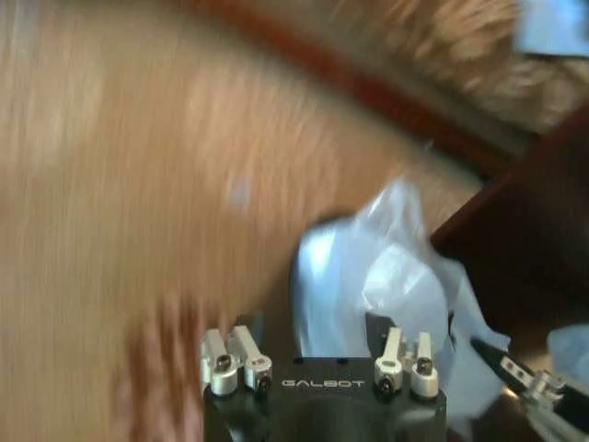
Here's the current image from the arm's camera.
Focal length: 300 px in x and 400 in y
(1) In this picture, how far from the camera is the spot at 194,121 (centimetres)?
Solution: 68.5 centimetres
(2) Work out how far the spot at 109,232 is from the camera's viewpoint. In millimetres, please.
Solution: 505 millimetres
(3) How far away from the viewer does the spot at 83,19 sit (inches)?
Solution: 25.5 inches
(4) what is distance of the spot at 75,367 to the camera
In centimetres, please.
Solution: 41.8 centimetres
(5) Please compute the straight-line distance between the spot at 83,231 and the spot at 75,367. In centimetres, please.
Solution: 16.3 centimetres
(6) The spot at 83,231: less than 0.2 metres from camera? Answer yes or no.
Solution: no
